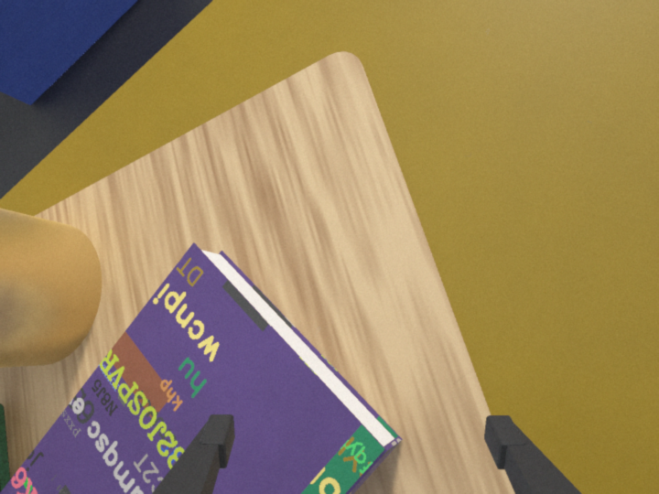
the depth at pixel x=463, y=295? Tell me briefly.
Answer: Along the camera's viewing axis, pixel x=463, y=295 is 21.2 cm out.
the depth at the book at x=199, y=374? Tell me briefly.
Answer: Along the camera's viewing axis, the book at x=199, y=374 is 22.7 cm out.
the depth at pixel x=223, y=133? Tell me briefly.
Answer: Along the camera's viewing axis, pixel x=223, y=133 is 27.6 cm out.
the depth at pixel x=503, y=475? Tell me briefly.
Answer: Along the camera's viewing axis, pixel x=503, y=475 is 19.4 cm out.
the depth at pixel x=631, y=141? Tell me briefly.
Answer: Along the camera's viewing axis, pixel x=631, y=141 is 19.7 cm out.
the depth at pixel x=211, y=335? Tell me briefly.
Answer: Along the camera's viewing axis, pixel x=211, y=335 is 22.8 cm out.
